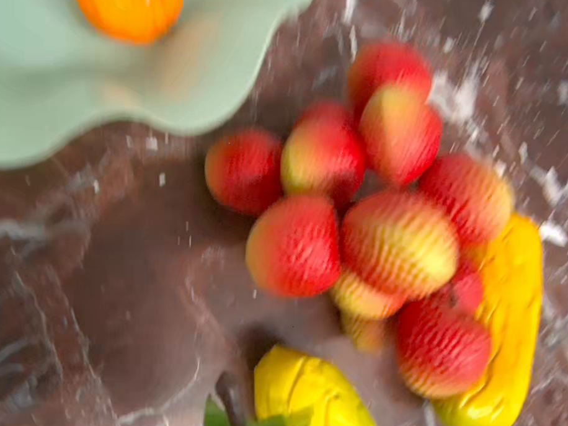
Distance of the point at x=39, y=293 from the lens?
~17.0 cm
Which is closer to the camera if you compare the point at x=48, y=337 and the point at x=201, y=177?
the point at x=48, y=337
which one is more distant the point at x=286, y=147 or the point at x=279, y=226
the point at x=286, y=147
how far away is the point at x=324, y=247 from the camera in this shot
~15.5 cm
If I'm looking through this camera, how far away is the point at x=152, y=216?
~19.6 cm
